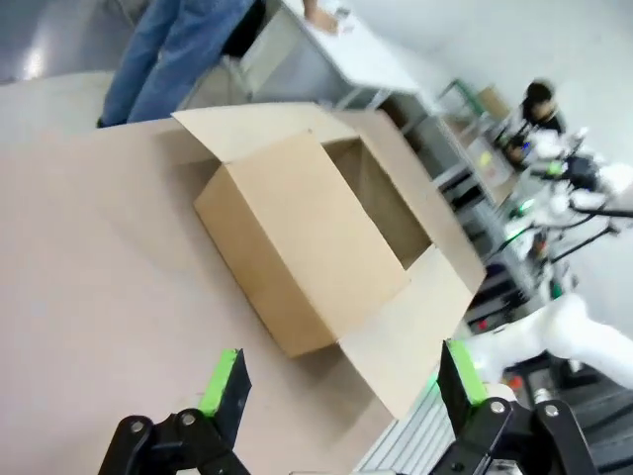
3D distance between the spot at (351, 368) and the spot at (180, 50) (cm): 106.4
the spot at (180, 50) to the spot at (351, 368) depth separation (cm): 47.4
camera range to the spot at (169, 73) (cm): 106.7
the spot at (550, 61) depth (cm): 234.6
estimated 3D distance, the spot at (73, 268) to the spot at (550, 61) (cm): 343.0
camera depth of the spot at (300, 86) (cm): 222.1
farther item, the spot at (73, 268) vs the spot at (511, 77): spot at (511, 77)
